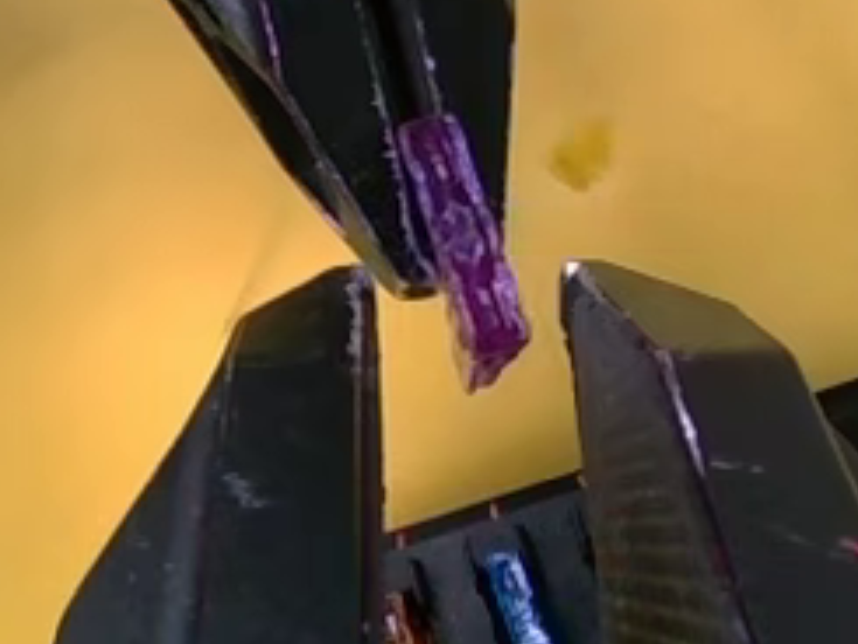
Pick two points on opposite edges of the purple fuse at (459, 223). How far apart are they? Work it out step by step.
True span ≈ 2.0 cm
Endpoints: (428, 115), (500, 368)
Span in pixels = sqrt((500 - 428)^2 + (368 - 115)^2) = 263 px
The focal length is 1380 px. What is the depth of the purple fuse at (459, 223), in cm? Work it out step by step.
Distance from the camera = focal length * true span / span in pixels = 1380 * 2.0 / 263 = 10.5 cm
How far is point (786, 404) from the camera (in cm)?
7.5
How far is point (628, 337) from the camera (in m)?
0.09
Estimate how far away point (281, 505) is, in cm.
7.0
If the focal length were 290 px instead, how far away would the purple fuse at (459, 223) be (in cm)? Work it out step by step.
Distance from the camera = focal length * true span / span in pixels = 290 * 2.0 / 263 = 2.2 cm
